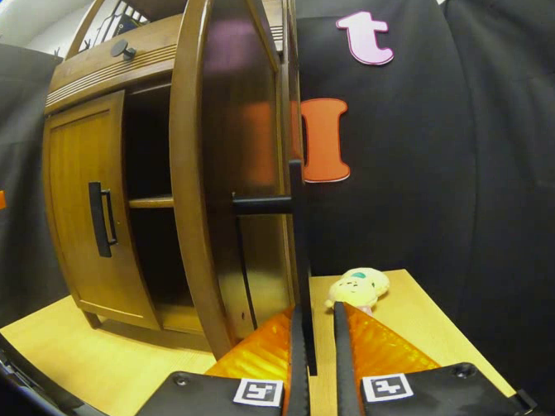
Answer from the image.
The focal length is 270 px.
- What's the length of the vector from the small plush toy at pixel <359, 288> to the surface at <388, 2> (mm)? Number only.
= 1319
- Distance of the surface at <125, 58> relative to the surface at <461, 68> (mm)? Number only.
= 1177
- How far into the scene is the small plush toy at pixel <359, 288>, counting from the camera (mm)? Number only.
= 642
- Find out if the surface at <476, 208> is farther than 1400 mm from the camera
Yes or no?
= no
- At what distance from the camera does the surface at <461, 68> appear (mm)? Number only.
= 747
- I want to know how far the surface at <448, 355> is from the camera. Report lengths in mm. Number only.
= 356
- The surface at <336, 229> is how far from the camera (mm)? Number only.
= 947
